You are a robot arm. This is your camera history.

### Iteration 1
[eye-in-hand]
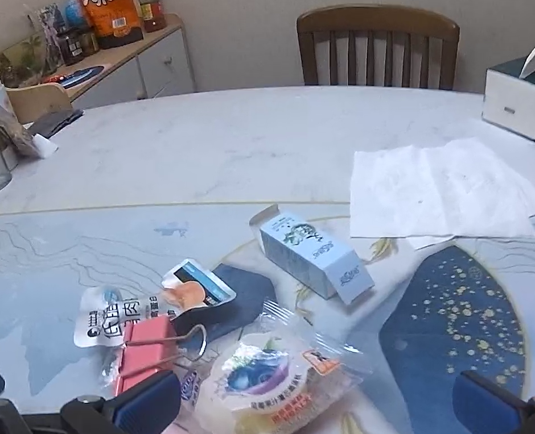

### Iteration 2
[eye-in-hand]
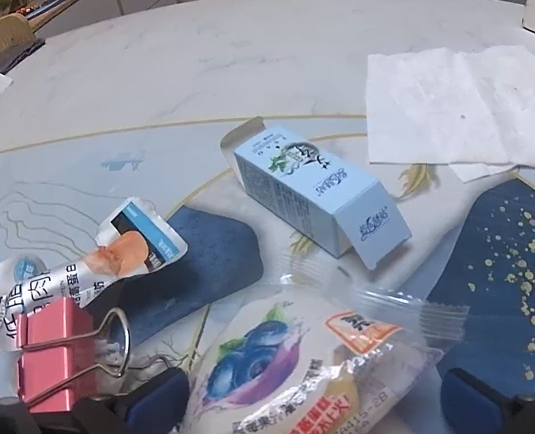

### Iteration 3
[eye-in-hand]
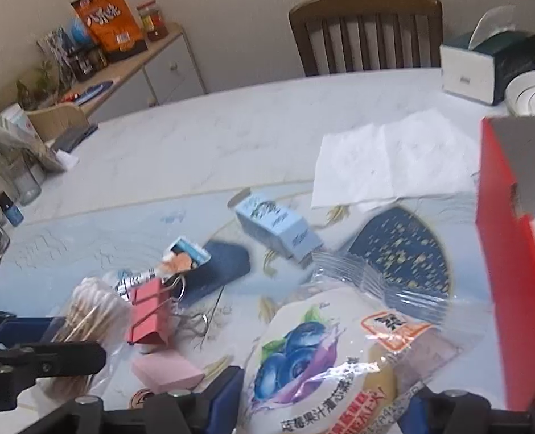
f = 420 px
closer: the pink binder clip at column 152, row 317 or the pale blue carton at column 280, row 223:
the pink binder clip
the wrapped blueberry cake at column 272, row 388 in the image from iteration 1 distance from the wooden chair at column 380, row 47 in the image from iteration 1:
1147 mm
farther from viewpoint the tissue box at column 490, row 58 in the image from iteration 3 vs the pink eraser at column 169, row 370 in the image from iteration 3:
the tissue box
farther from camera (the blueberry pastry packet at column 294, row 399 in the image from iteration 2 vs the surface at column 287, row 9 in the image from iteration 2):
the surface at column 287, row 9 in the image from iteration 2
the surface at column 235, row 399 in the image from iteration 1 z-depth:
201 mm
